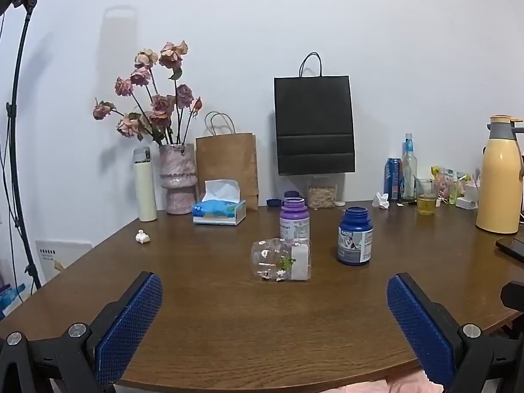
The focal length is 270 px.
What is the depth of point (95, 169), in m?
0.903
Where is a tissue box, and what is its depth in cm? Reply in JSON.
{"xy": [218, 207], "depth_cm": 71.9}
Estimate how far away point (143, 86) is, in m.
0.848
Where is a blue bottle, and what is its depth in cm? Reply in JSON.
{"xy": [355, 236], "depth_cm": 43.7}
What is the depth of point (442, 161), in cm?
97.9
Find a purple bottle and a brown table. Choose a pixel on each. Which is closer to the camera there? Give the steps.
Purple bottle: pixel (294, 218), depth ≈ 52.8 cm
Brown table: pixel (233, 323), depth ≈ 29.8 cm
Compare the depths: 29.8 < 52.8
Closer: brown table
